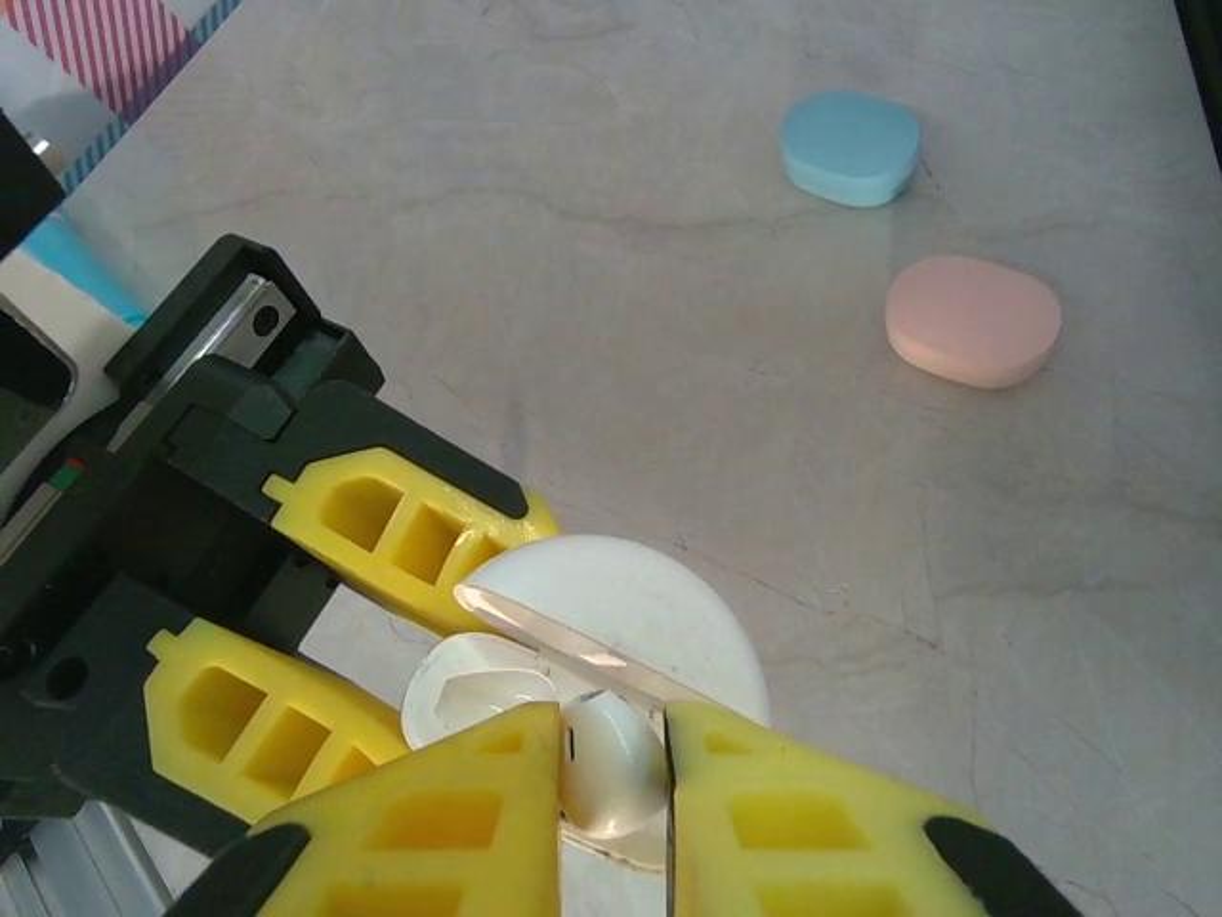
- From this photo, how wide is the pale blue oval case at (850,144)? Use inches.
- About 2.3 inches, judging by the image.
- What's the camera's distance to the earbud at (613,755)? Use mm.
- Looks like 83 millimeters.
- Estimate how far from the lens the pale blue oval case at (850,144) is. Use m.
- Estimated at 0.309 meters.
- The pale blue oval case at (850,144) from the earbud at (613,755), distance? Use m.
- I get 0.297 meters.
